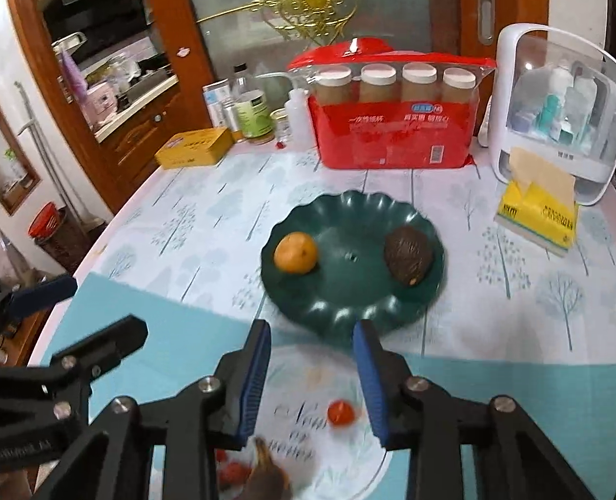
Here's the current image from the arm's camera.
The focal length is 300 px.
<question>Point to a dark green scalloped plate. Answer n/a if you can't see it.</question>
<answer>(350, 299)</answer>
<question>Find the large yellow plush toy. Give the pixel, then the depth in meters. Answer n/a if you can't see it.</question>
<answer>n/a</answer>
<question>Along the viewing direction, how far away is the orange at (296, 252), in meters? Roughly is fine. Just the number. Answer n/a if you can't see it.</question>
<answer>0.37</answer>
